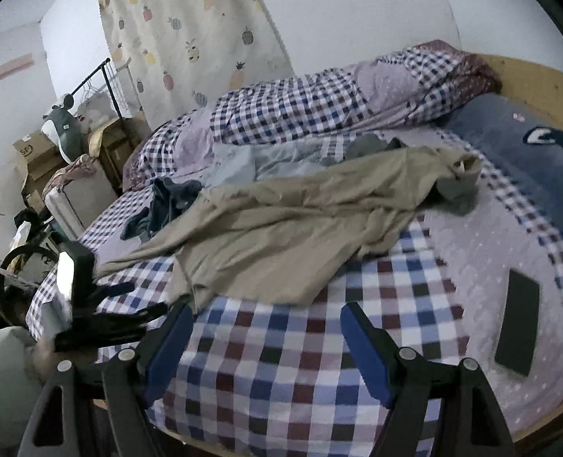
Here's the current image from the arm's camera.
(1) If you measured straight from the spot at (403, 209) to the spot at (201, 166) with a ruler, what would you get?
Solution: That's roughly 83.4 cm.
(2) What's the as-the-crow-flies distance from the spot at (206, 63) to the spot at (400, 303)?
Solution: roughly 151.6 cm
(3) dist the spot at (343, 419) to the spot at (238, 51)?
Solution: About 155.9 cm, straight-line.
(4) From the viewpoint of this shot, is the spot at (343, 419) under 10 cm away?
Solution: No.
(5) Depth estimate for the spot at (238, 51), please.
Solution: It's about 109.2 cm away.
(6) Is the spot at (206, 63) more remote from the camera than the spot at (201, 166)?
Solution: Yes.
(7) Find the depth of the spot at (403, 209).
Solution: Maybe 43.3 cm.
